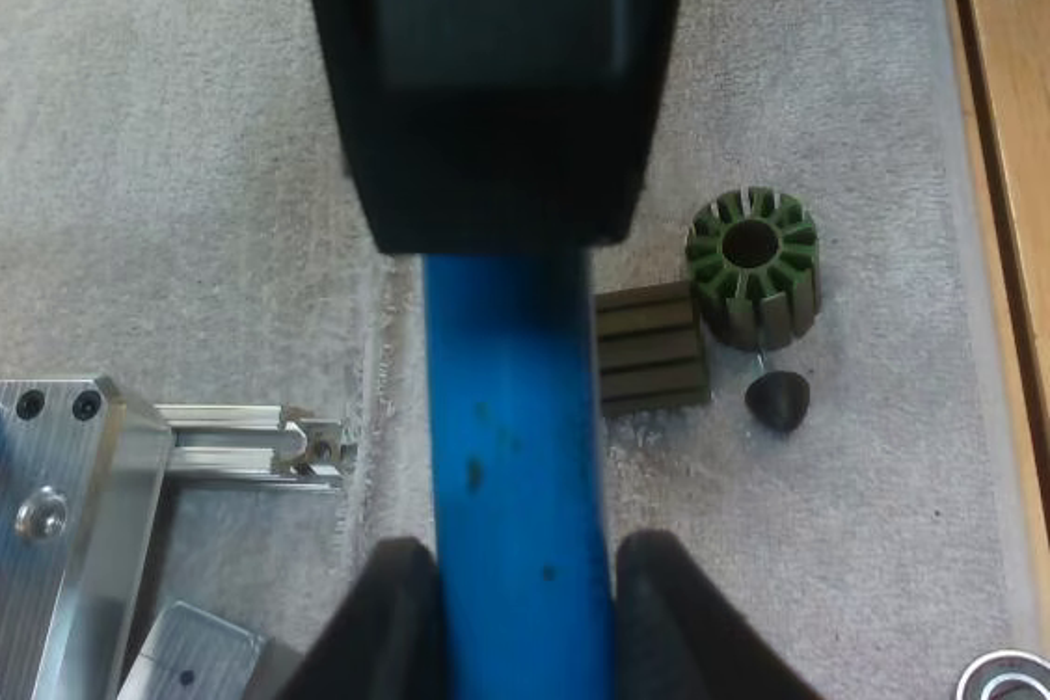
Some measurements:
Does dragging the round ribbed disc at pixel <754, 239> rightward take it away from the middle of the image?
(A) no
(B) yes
(B) yes
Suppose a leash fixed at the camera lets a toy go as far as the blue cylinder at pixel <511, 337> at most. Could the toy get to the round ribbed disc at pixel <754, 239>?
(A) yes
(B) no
(B) no
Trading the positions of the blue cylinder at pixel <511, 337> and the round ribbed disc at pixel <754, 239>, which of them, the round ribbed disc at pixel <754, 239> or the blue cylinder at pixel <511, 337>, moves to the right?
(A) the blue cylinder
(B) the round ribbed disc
(A) the blue cylinder
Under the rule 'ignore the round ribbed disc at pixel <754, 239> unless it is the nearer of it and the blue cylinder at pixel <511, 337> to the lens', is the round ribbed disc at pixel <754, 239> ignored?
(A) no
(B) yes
(B) yes
